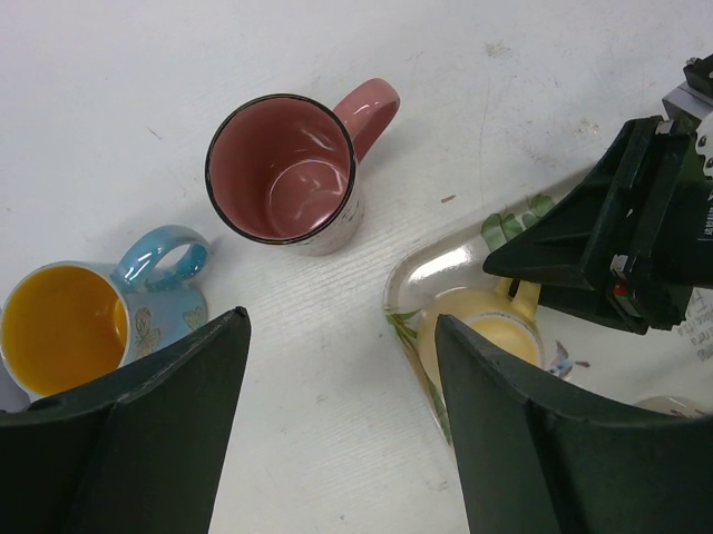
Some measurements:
1. To bring the blue mug at [80, 319] and the gripper together by moving only the blue mug at [80, 319], which way should it go in the camera view: right or left?
(1) left (2) right
(2)
2. If a vertical line through the gripper splits the frame and I delete the piece holding the pink mug at [285, 155], is it the left or right piece that gets deleted?
(1) right (2) left
(2)
3. If a pan meant to centre the tray at [627, 367] went the right way but far too far, which edge of the view would the tray at [627, 367] drift toward, left or right?
(1) right (2) left
(2)
4. Poking the blue mug at [80, 319] so it moves away from the image's vertical centre line: left or right side?
(1) right (2) left
(1)
